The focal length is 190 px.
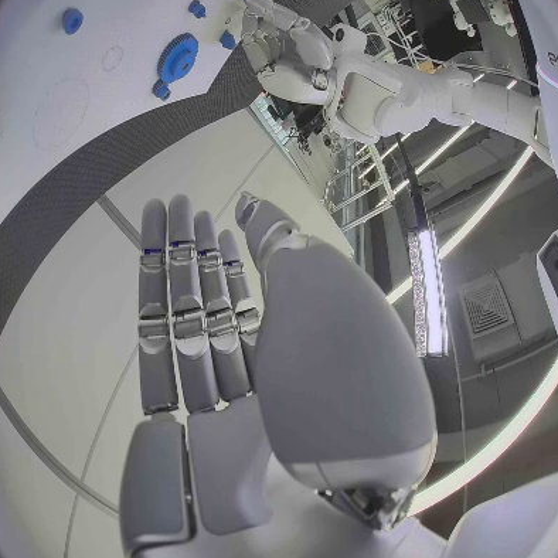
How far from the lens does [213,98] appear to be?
37.6cm

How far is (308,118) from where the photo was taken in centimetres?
185.2

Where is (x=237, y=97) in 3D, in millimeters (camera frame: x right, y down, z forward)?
(-133, -451, 486)

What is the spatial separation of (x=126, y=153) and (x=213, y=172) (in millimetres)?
1020

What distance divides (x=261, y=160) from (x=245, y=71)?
3.354 feet

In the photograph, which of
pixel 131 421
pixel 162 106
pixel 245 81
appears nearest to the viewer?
pixel 162 106

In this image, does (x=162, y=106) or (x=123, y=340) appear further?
(x=123, y=340)

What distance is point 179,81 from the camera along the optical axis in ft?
0.726

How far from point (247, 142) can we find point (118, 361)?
1.461 meters

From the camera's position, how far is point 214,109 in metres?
0.442

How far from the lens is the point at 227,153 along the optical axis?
1.205 meters

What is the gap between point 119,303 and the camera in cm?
91.8

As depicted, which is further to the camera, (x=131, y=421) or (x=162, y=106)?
(x=131, y=421)

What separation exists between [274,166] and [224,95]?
98.6 cm

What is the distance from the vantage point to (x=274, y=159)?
134.8 cm

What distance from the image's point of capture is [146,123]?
0.245 meters

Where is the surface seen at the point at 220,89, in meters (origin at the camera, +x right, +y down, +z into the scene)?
(-0.145, -0.365, 0.366)

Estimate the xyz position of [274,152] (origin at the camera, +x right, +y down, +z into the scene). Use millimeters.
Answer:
(-42, -776, 1346)

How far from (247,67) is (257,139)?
1.036 meters

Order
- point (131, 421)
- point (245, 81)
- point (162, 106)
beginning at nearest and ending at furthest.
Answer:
point (162, 106)
point (245, 81)
point (131, 421)

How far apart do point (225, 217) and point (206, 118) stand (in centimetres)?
86.1

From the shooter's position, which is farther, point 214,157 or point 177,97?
point 214,157

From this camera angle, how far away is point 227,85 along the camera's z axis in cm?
37.6
